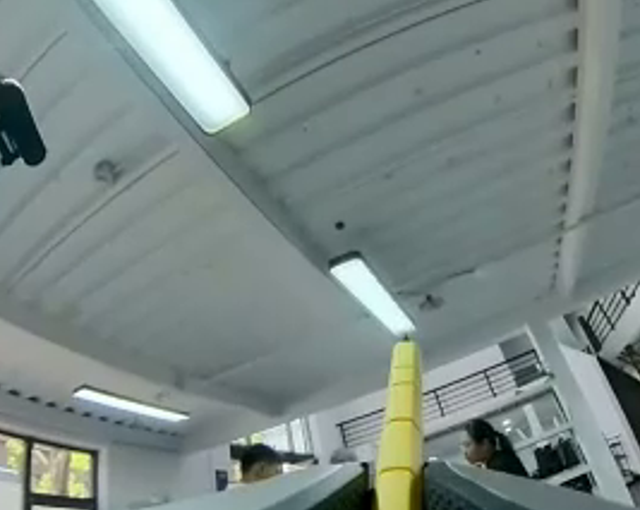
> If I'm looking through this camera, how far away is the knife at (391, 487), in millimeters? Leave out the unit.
97
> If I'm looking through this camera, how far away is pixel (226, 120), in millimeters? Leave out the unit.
1257
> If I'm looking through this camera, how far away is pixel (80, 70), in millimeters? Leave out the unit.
1341
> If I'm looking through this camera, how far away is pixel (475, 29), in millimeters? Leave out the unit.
1408
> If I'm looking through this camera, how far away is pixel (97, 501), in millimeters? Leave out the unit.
3759
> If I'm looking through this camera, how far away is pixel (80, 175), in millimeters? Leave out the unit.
1710
